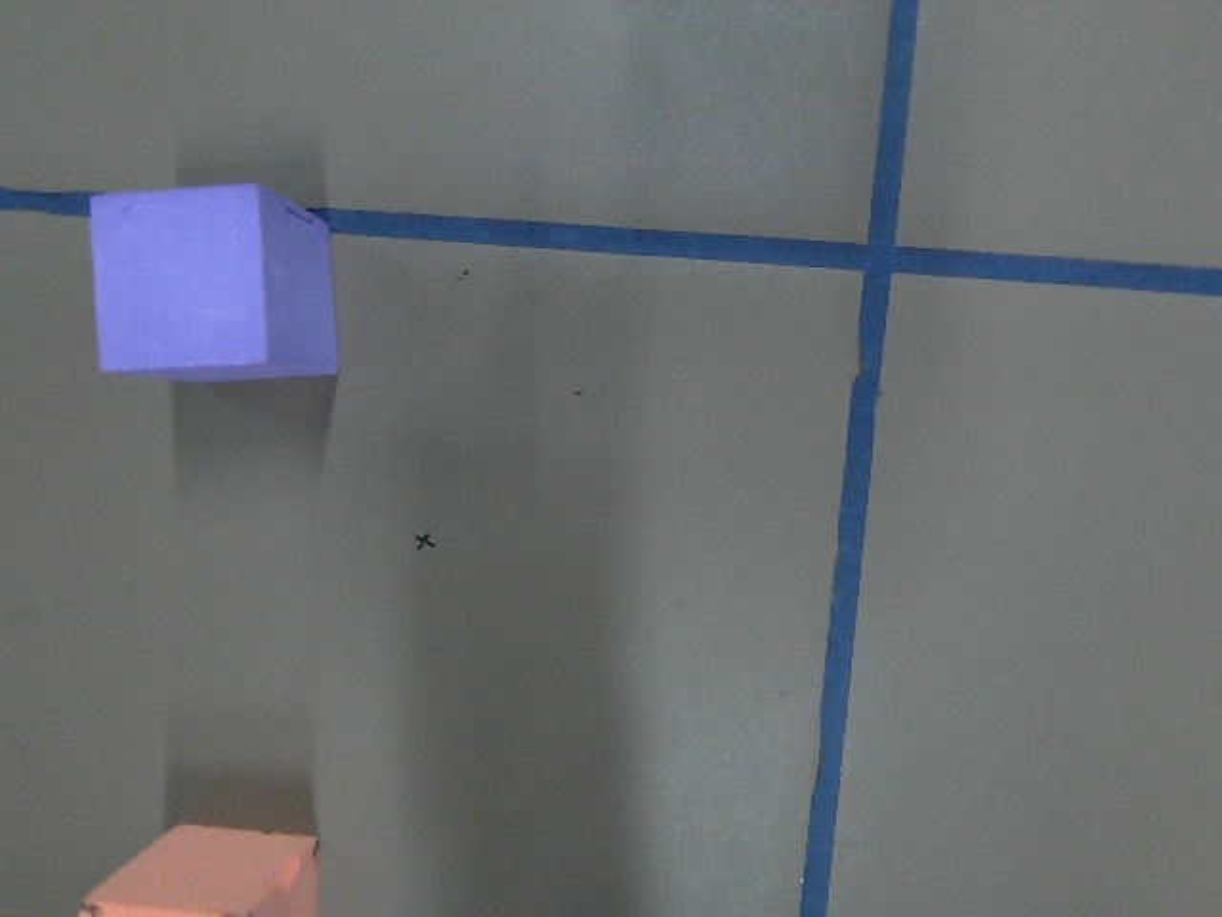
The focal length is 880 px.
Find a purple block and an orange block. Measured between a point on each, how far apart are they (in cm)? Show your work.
Purple block: pixel (210, 279), depth ~ 29.4 cm
Orange block: pixel (203, 874), depth ~ 32.5 cm
Difference in the image plane ~ 21.4 cm
Depth difference = 32.5 - 29.4 = 3.1 cm
Distance = sqrt(difference in the image plane**2 + depth difference**2) = sqrt(21.4**2 + 3.1**2) = 21.6 cm
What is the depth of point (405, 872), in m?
0.36
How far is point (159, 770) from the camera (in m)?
0.36
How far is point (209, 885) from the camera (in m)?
0.32
